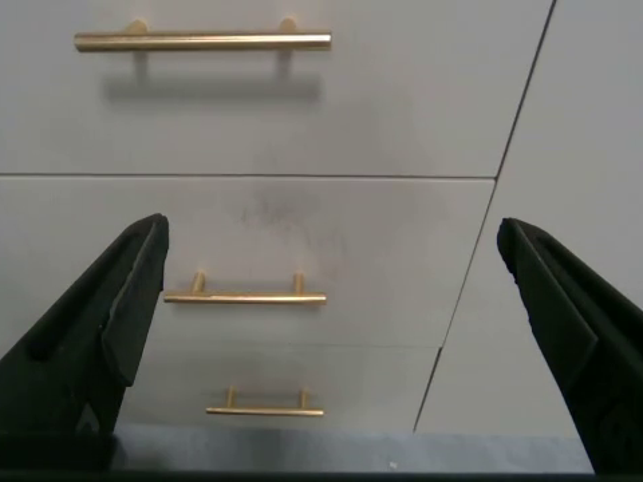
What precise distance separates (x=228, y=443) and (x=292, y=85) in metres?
0.661

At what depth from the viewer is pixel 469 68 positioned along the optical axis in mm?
304

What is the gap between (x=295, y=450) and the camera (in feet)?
2.448

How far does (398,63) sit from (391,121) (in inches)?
1.72

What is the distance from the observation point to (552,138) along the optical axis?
1.128 feet

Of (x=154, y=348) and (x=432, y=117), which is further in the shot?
(x=154, y=348)

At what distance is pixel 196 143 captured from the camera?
0.340m

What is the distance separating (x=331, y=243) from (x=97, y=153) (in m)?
0.214

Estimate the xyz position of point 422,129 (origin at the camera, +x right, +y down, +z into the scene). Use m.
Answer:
(0.076, -0.085, 0.336)

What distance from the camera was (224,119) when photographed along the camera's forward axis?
0.326m

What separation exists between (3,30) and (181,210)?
0.176 meters

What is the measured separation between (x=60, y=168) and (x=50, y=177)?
17 mm

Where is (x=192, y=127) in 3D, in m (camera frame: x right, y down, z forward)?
(-0.098, -0.086, 0.330)

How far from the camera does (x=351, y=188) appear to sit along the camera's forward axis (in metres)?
0.371

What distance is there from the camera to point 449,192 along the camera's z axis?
1.234 feet

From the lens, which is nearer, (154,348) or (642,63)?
(642,63)

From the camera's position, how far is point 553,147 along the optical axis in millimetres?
350

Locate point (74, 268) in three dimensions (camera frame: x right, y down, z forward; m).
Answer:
(-0.250, 0.028, 0.433)

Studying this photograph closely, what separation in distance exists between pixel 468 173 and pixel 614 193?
13.2 cm

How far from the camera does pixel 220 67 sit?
29.8 cm
